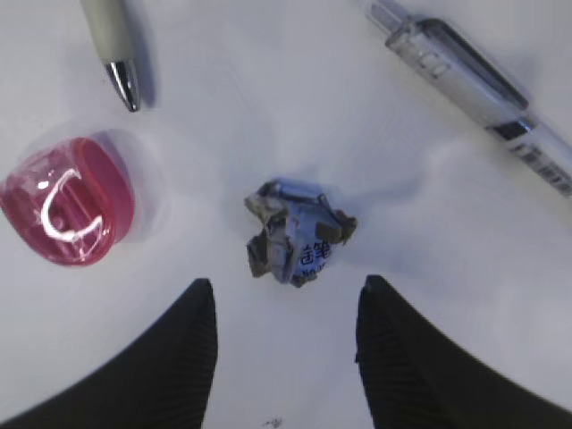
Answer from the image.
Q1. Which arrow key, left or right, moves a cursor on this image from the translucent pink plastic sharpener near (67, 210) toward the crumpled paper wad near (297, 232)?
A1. right

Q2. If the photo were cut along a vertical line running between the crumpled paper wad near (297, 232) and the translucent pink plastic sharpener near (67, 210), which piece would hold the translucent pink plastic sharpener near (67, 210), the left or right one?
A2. left

